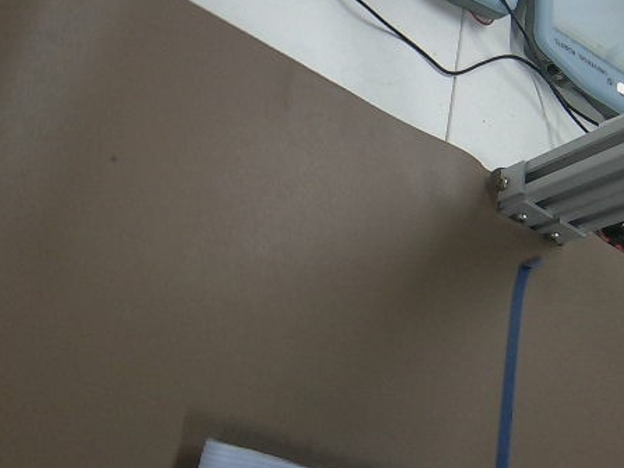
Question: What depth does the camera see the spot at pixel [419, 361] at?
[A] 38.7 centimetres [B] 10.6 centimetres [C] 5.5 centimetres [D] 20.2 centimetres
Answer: A

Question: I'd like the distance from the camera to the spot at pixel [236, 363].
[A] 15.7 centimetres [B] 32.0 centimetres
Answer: B

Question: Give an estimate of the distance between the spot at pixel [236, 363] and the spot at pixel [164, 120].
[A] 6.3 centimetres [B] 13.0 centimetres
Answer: B

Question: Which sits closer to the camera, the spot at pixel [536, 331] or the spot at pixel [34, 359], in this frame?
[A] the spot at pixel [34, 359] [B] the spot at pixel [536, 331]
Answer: A

